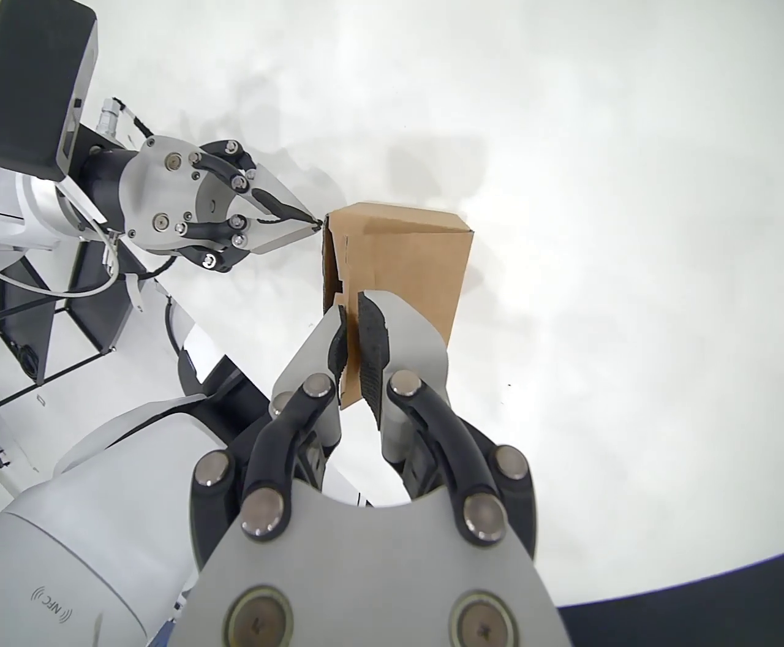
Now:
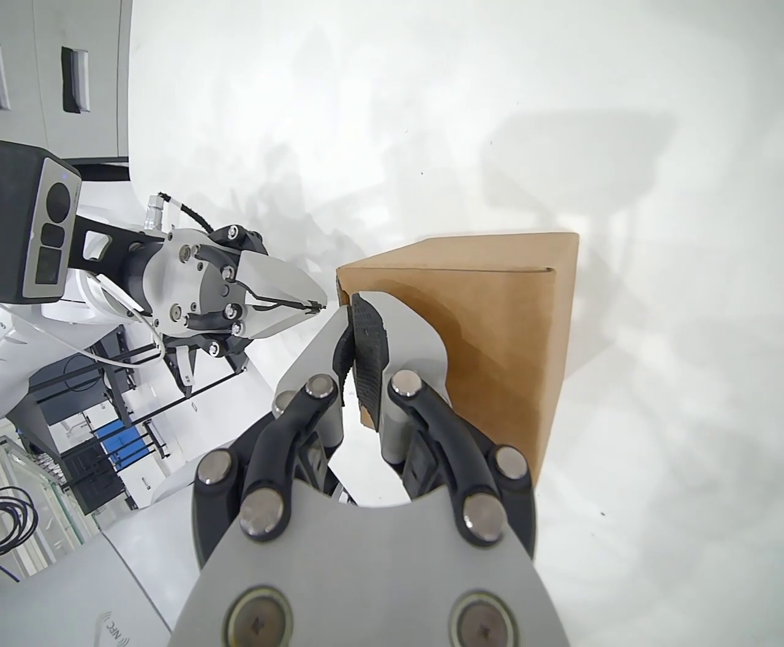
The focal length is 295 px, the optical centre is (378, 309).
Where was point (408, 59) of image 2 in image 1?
[405, 32]
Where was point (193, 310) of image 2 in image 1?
[187, 219]
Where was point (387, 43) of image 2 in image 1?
[388, 14]
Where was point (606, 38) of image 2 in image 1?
[543, 59]
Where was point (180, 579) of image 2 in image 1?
[120, 541]
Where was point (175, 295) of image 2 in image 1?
[160, 204]
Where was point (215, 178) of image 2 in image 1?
[159, 98]
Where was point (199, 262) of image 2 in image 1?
[195, 171]
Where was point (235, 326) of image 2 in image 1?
[237, 237]
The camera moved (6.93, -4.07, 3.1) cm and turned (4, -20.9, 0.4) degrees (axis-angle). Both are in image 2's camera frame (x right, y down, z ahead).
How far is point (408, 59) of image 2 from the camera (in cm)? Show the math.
In image 1: (405, 32)
Lens distortion: too large to triangulate
Depth ≈ 15.1 cm
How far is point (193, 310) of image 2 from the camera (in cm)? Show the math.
In image 1: (187, 219)
Lens distortion: small
Without the rotation = (187, 219) rotated by (-4, 20.9, -0.4) degrees = (317, 253)
Shift in x = 317 − 193 = 124 px
Pixels from centre = 317 − 378 = -61 px
Depth = (focal length × move right − pixels from centre × move ahead) / shift = (295 × 6.93 − (-61) × 3.1) / 124 = (2044.35 − (-189.1)) / 124 = 2233.45 / 124 = 18.0 cm
